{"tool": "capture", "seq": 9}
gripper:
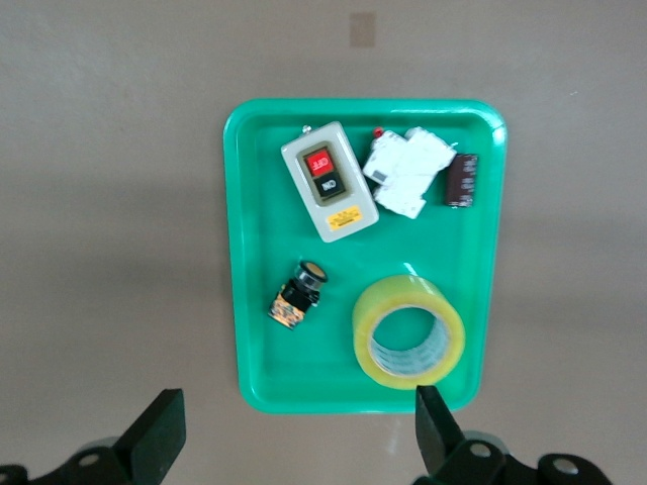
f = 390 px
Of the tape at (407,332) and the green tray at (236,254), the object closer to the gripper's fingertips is the green tray.
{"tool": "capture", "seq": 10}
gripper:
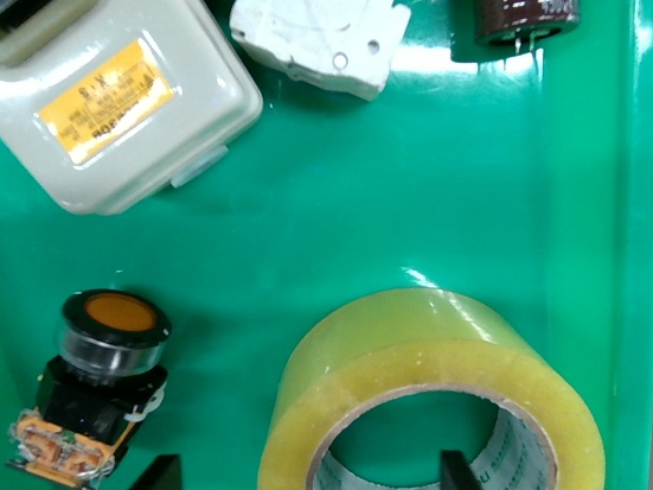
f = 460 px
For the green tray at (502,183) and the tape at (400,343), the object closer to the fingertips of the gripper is the tape.
